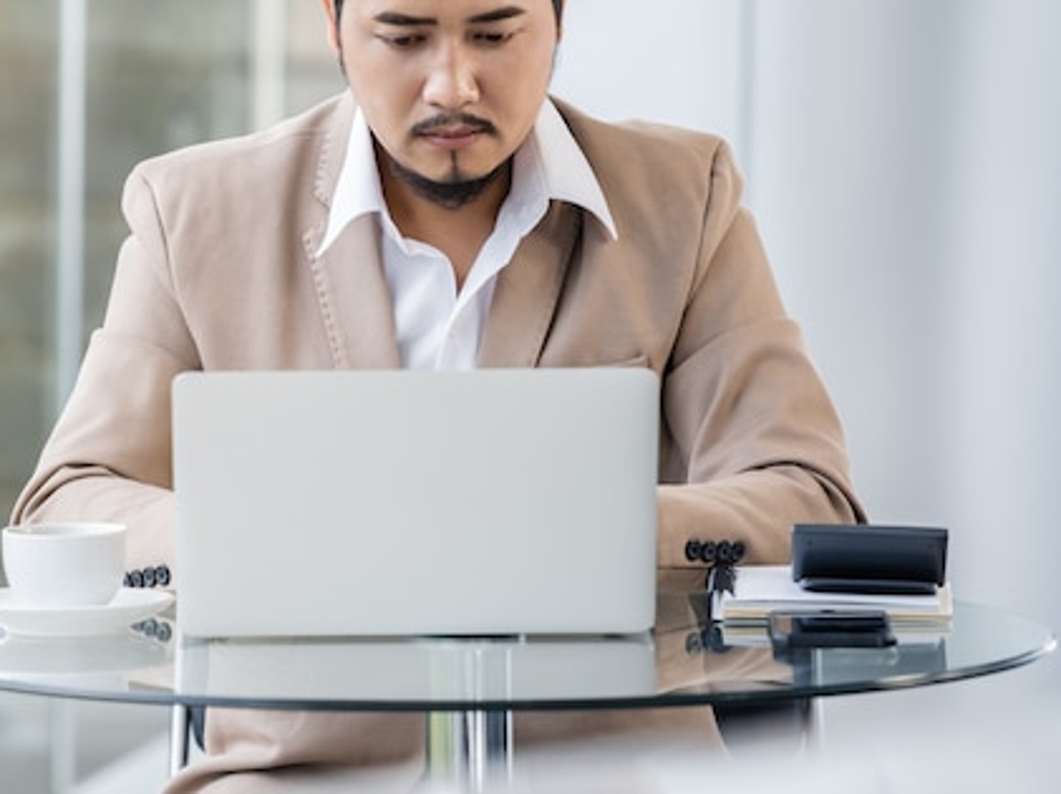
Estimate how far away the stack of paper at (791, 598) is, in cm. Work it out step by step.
Opposite edges: (711, 595), (950, 590)
True size ≈ 17.1 cm
Apparent size = √((950 − 711)² + (595 − 590)²) = 239 px
Focal length ≈ 4480 px
Depth = focal length × true size / apparent size = 4480 × 17.1 / 239 = 320.5 cm
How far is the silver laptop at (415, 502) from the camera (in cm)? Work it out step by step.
Opposite edges: (173, 499), (656, 493)
True size ≈ 33.1 cm
Apparent size = √((656 − 173)² + (499 − 493)²) = 483 px
Depth = focal length × true size / apparent size = 4480 × 33.1 / 483 = 307.0 cm
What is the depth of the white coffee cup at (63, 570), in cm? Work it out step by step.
Opposite edges: (2, 562), (125, 562)
True size ≈ 8.9 cm
Apparent size = 125 − 2 = 123 px
Depth = focal length × true size / apparent size = 4480 × 8.9 / 123 = 324.2 cm
